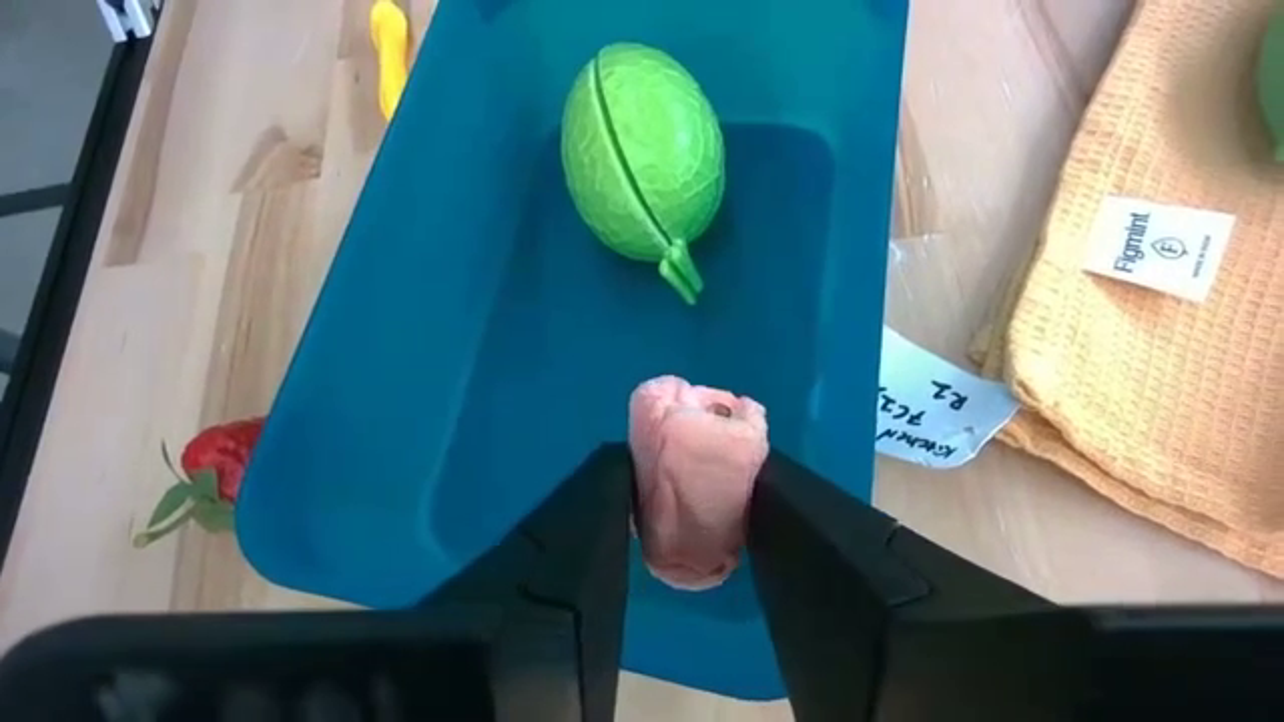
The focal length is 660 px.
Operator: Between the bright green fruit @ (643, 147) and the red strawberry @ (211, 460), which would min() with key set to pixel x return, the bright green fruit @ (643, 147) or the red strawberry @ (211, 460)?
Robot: the red strawberry
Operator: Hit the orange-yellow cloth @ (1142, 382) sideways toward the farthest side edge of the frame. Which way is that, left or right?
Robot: left
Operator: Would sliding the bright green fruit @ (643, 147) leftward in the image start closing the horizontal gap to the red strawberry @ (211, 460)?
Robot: yes
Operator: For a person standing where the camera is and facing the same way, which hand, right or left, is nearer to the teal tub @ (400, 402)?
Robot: left
